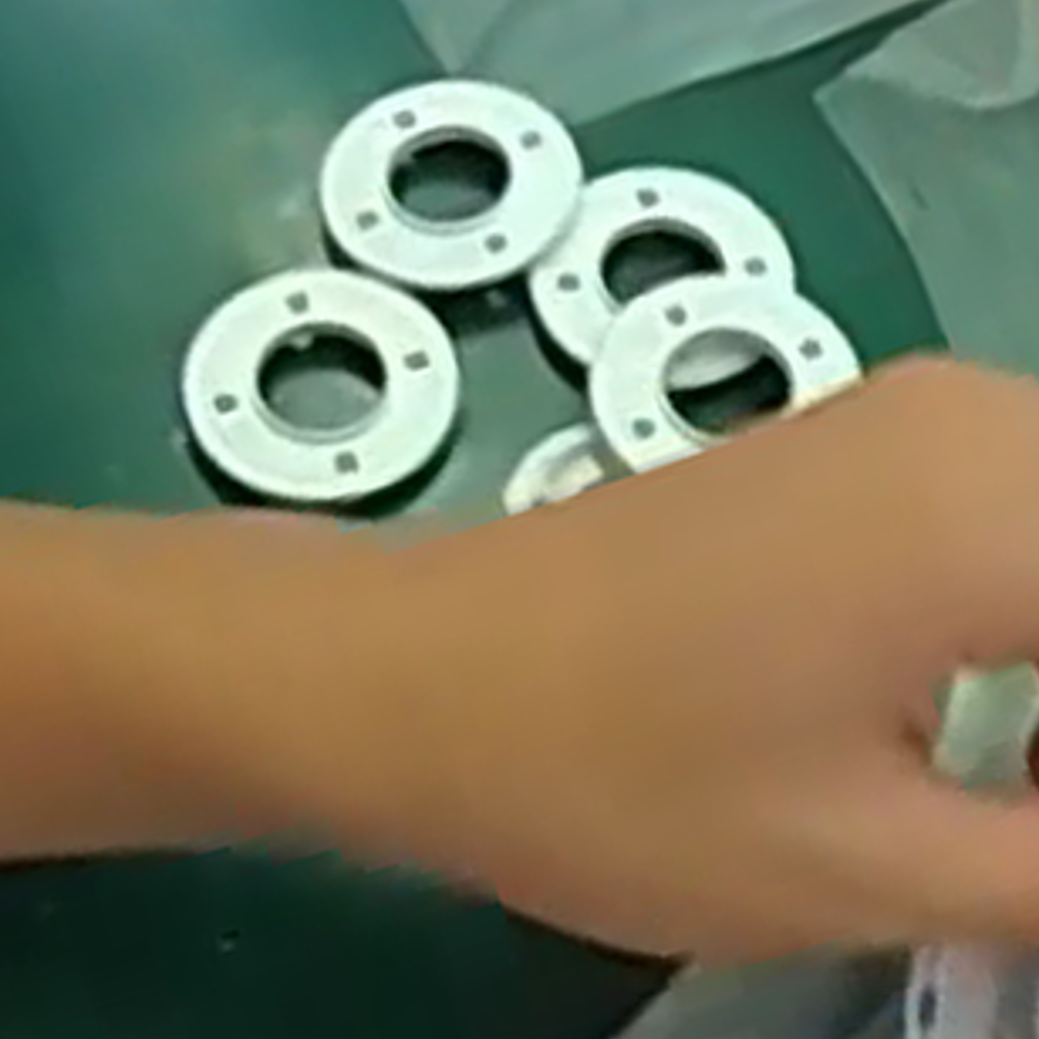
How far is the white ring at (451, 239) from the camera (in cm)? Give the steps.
Endpoints: (317, 184), (582, 184)
Real span ≈ 4.6 cm
Apparent span = 582 − 317 = 265 px
Focal length ≈ 2580 px
Distance from the camera = focal length × real span ÷ apparent span = 2580 × 4.6 ÷ 265 = 44.8 cm
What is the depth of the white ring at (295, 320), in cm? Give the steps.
Endpoints: (181, 387), (460, 387)
Real span ≈ 4.7 cm
Apparent span = 460 − 181 = 279 px
Distance from the camera = focal length × real span ÷ apparent span = 2580 × 4.7 ÷ 279 = 43.5 cm
